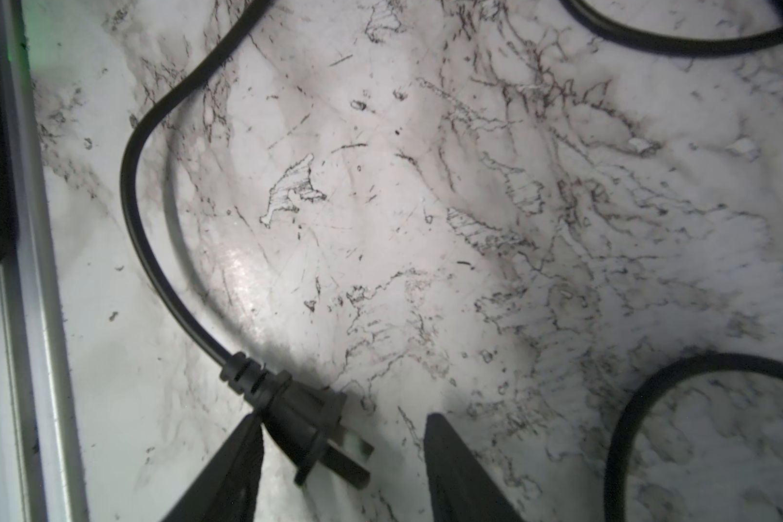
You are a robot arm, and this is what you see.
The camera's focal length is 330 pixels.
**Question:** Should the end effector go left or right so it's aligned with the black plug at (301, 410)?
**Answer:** Left, no doubt.

